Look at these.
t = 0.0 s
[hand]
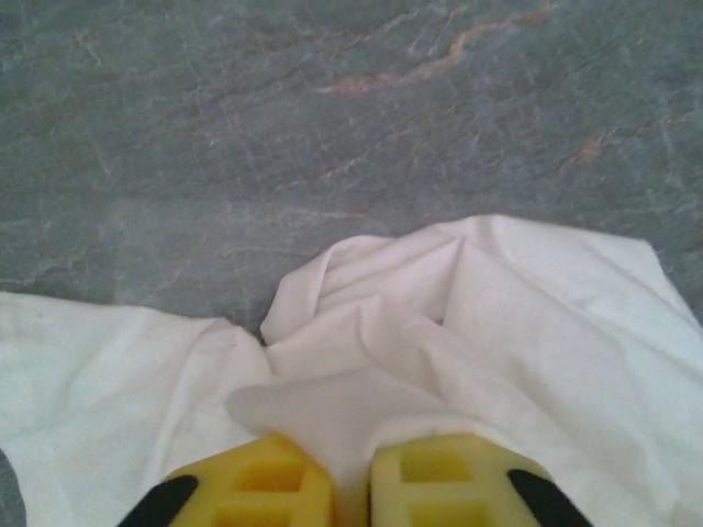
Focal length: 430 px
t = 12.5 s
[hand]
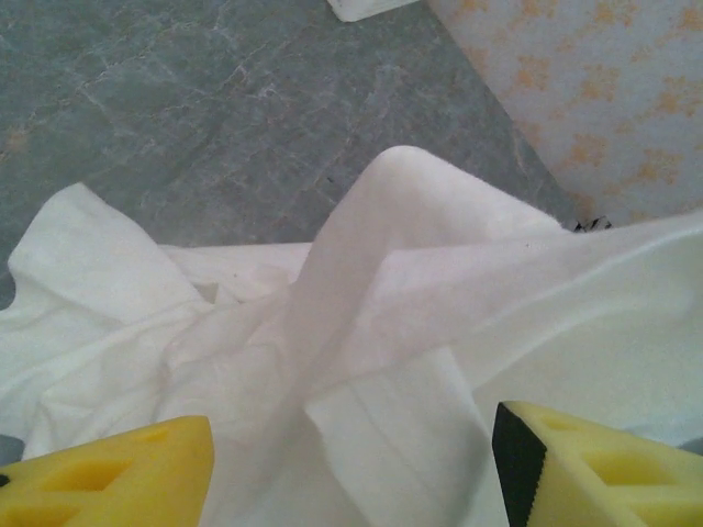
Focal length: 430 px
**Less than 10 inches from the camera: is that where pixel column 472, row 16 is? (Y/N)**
N

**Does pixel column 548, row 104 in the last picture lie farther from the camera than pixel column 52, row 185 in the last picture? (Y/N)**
Y

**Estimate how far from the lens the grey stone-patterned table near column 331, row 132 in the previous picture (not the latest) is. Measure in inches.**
I'd estimate 10.4 inches.

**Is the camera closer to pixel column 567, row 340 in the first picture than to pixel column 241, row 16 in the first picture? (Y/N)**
Y

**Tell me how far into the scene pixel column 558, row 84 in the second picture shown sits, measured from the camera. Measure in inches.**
Roughly 24.4 inches.

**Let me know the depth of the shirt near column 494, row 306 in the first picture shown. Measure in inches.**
Maybe 8.7 inches.

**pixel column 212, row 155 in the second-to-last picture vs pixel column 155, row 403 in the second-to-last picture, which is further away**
pixel column 212, row 155 in the second-to-last picture

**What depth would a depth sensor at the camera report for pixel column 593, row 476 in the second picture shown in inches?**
I'd say 2.5 inches.

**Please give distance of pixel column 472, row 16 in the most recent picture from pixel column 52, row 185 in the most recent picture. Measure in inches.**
Best guess: 24.3 inches.

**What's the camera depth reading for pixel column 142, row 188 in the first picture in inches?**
The depth is 9.6 inches.

